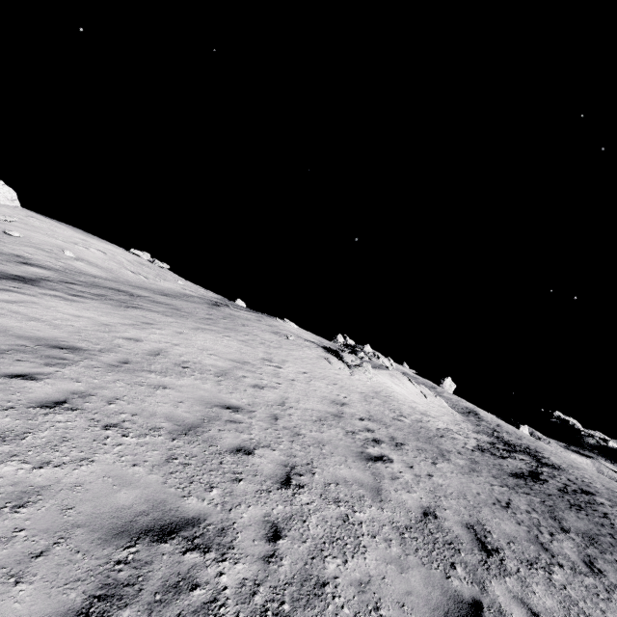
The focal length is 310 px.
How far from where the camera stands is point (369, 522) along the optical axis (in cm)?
534

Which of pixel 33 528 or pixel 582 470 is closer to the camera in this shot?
pixel 33 528

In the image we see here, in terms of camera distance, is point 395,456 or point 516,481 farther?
point 516,481

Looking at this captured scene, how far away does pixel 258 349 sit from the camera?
14.3 metres

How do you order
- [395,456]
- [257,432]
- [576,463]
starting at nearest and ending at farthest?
[257,432] < [395,456] < [576,463]

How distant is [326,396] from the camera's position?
12281mm

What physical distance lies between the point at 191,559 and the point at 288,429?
15.1 ft

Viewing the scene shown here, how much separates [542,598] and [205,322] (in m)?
14.1

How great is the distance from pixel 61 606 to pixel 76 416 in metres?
3.10

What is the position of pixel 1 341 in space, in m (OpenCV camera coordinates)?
(-6.44, 0.70, 6.47)

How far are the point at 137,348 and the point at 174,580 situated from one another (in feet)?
23.9

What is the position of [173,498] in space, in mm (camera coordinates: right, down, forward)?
(-1806, 2539, 4113)

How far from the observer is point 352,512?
5422mm

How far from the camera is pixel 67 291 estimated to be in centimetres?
1183

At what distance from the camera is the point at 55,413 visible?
192 inches

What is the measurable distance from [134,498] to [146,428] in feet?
5.77

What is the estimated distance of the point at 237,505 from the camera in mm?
4461

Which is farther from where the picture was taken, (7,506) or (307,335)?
(307,335)

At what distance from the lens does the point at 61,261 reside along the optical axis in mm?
16031

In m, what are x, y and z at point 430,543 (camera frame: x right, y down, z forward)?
(2.14, 4.12, 5.42)

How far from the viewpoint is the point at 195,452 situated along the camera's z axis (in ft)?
17.5

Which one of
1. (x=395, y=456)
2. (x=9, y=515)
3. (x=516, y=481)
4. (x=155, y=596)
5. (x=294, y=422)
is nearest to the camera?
(x=155, y=596)

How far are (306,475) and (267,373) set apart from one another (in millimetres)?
6069
